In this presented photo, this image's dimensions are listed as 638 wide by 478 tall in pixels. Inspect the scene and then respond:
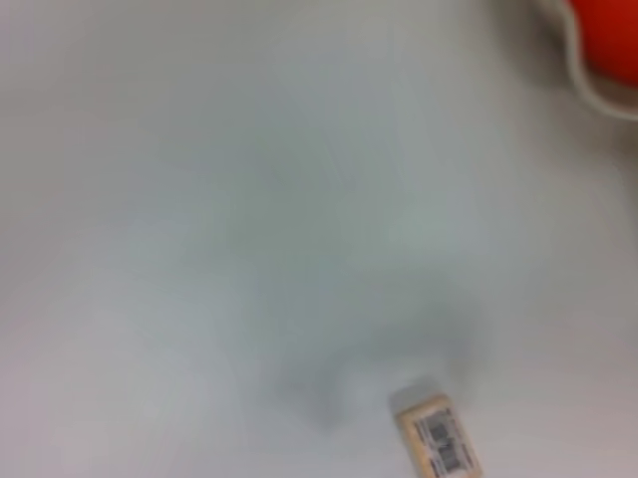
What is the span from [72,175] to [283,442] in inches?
5.69

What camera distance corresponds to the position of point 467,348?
261 mm

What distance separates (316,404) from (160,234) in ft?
0.32

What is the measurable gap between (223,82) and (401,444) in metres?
0.18

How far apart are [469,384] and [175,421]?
0.12 m

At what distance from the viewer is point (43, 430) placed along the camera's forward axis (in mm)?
235

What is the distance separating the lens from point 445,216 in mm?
276

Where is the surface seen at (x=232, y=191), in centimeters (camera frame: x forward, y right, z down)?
(26.9, -4.2, -2.2)

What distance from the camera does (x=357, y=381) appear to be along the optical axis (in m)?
0.25

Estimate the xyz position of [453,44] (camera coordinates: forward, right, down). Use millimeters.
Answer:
(301, 63, -97)

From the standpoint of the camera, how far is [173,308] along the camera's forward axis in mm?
253

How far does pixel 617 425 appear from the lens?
0.26m

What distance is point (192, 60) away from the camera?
0.28 metres

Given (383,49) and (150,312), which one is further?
(383,49)

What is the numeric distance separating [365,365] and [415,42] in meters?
0.16

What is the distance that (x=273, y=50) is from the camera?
0.950 ft

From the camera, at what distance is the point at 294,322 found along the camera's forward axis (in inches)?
10.10

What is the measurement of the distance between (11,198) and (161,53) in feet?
0.31

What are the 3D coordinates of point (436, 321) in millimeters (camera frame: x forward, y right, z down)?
(263, 48, 35)
